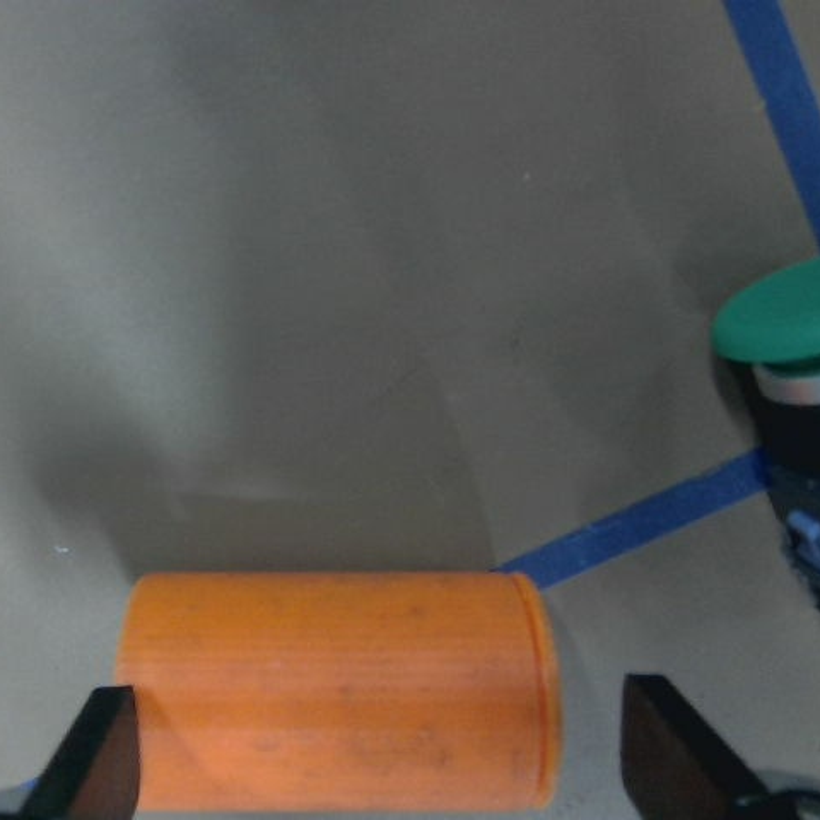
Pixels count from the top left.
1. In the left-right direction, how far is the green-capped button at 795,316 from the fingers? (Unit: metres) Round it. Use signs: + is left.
-0.08
